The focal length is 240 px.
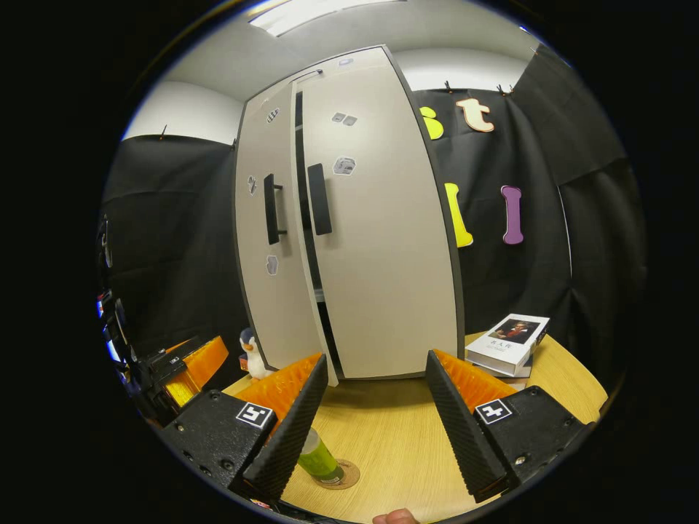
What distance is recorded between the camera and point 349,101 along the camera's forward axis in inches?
13.52

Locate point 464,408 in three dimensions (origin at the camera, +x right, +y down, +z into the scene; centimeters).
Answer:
(4.7, 7.1, 6.9)

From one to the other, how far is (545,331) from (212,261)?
1.050m

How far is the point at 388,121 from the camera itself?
1.095ft

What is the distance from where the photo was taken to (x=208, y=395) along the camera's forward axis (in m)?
0.071

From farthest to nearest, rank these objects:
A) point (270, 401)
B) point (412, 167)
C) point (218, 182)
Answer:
1. point (218, 182)
2. point (412, 167)
3. point (270, 401)

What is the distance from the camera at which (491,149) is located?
0.749m

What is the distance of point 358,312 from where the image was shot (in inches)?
14.80

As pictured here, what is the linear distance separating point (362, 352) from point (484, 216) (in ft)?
2.471

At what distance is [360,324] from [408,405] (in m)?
0.280

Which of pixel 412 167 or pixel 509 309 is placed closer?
pixel 412 167

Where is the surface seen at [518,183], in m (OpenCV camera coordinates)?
(0.730, -0.406, 0.745)

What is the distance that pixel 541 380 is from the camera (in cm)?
30.8

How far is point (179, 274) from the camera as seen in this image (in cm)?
63.7

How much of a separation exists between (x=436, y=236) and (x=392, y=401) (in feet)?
1.445

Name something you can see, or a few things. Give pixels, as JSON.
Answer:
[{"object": "round cork coaster", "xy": [348, 478]}, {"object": "wooden worktop", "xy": [398, 437]}, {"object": "green plastic bottle", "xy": [320, 458]}]

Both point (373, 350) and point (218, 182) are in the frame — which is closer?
point (373, 350)

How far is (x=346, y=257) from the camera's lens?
37.2 centimetres
